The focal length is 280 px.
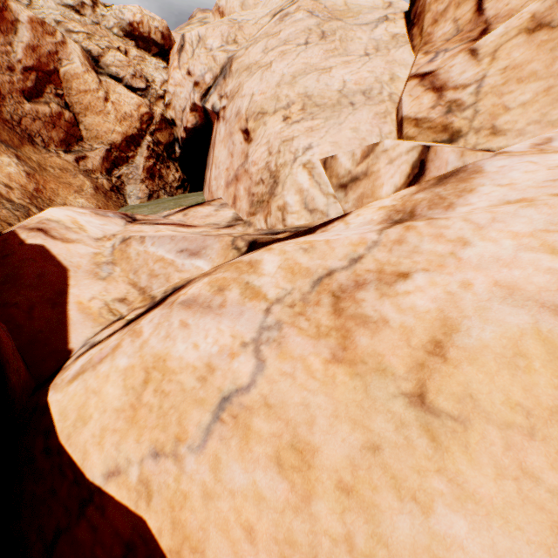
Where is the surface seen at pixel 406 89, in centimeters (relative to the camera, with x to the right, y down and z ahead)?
(366, -543, 799)

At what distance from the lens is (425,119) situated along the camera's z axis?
7.00 m

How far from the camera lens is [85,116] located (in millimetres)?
13805

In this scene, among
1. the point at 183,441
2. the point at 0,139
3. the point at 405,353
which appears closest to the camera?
the point at 405,353

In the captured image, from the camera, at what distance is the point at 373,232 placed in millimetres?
3918

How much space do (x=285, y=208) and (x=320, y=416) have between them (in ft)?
18.3

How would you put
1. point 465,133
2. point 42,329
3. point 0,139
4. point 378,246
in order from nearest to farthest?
point 378,246
point 42,329
point 465,133
point 0,139

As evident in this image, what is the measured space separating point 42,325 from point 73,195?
31.0 feet

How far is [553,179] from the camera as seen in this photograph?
3363 millimetres

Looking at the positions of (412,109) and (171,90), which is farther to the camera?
(171,90)

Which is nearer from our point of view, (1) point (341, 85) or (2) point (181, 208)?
(1) point (341, 85)

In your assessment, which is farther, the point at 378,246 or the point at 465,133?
the point at 465,133

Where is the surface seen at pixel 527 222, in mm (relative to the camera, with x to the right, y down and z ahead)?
(2668, -603, 2990)

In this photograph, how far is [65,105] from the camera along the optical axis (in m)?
13.1

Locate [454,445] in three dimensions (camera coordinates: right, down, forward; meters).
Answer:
(1.44, 1.36, 2.29)

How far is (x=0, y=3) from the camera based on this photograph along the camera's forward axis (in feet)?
34.3

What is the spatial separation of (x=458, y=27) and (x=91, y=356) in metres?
12.9

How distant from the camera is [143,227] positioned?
363 inches

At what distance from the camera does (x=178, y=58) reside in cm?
1573

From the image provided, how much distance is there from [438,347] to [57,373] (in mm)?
5481

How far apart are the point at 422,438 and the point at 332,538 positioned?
1105 mm

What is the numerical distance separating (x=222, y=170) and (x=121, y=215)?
4.19m

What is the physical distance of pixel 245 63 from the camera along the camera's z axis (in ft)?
37.2
